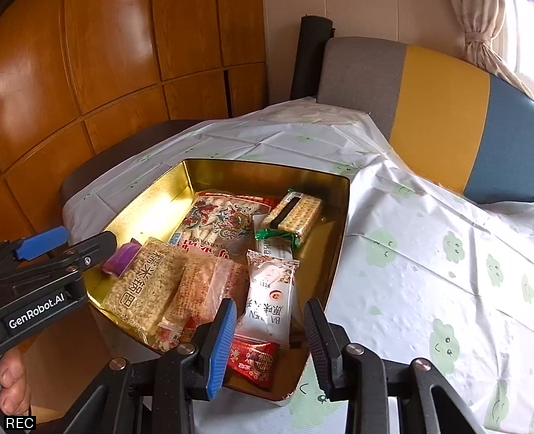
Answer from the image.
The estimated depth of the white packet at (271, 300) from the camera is 18.7 centimeters.
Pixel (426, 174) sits 79.1 centimeters from the camera.
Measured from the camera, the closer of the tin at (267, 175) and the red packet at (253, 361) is the red packet.
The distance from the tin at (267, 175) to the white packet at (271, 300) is 20.7 centimeters.
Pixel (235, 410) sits 14.0 centimeters from the camera.
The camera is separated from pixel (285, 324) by 17.2 centimeters.
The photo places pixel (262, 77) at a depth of 132.6 centimeters.
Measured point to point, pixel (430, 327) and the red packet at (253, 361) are 19.0 centimeters apart.
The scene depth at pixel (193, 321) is 17.6 centimeters.
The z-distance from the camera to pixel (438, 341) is 16.8 centimeters.
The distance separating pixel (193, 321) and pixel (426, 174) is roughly 98.2 centimeters.
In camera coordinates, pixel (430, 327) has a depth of 18.1 centimeters.
